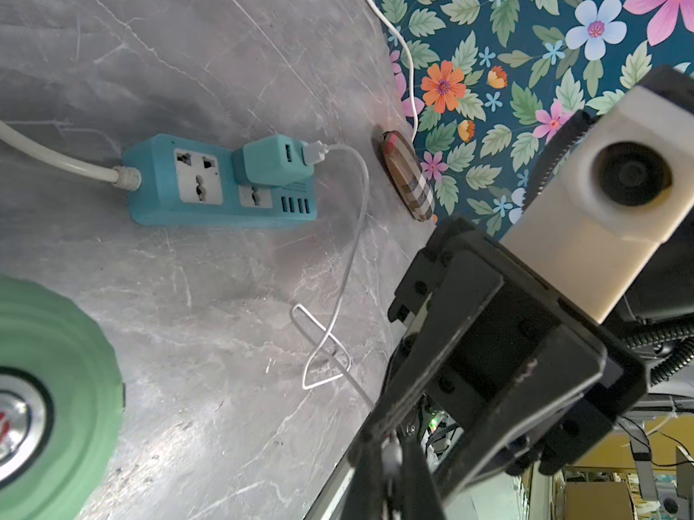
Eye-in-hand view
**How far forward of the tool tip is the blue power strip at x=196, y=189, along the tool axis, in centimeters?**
19.4 cm

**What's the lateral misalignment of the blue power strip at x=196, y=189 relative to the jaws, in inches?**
Left by 5.5 in

